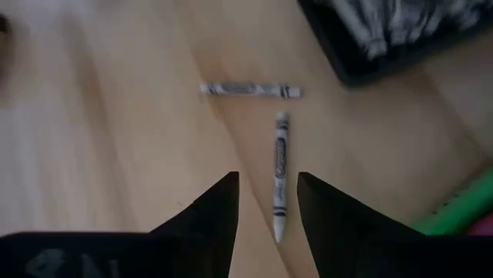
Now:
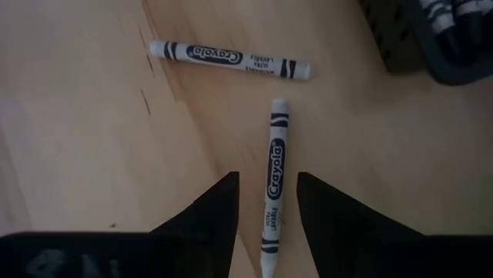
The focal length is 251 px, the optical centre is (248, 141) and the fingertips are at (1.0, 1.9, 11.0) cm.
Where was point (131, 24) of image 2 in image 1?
[189, 74]
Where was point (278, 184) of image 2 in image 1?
[282, 167]
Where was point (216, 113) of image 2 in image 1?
[243, 125]
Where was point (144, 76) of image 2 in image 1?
[198, 108]
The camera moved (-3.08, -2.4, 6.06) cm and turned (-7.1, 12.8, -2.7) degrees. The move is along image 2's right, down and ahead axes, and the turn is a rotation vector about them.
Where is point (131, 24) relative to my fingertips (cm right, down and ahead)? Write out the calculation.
In image 1: (189, 74)
Lens distortion: small
Without the rotation = (189, 74) rotated by (7.1, -12.8, 2.7) degrees = (126, 27)
Shift in x = 126 - 131 = -5 px, too small to triangulate
Estimated depth ~ 13.7 cm
Right of the camera ~ -6.5 cm
Down from the camera ~ -6.5 cm
From the fingertips = (right, down, depth) - fingertips = (-6.5, -6.5, 13.7) - (1.0, 1.9, 11.0) = (-7.5, -8.4, 2.7) cm
If I closed now, would that point be between the fingertips? no
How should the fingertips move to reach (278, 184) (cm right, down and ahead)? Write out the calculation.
In image 1: (282, 167)
Lens distortion: small
Without the rotation = (282, 167) rotated by (7.1, -12.8, 2.7) degrees = (225, 136)
Shift in x = 225 - 278 = -53 px
Pixels from centre = 225 - 248 = -23 px
Depth = (focal length * move right - pixels from centre * move ahead) / shift = (251 * (-3.08) - (-23) * 6.06) / (-53) = (-773.08 - (-139.38)) / (-53) = -633.7 / (-53) = 12.0 cm
Right of the camera = (x - centre x) * depth / focal length = (278 - 248) * 12.0 / 251 = 1.4 cm
Down from the camera = (y - centre y) * depth / focal length = (184 - 141) * 12.0 / 251 = 2.1 cm
From the fingertips = (right, down, depth) - fingertips = (1.4, 2.1, 12.0) - (1.0, 1.9, 11.0) = (0.4, 0.2, 1.0) cm
If I closed now, would that point be between the fingertips? maybe
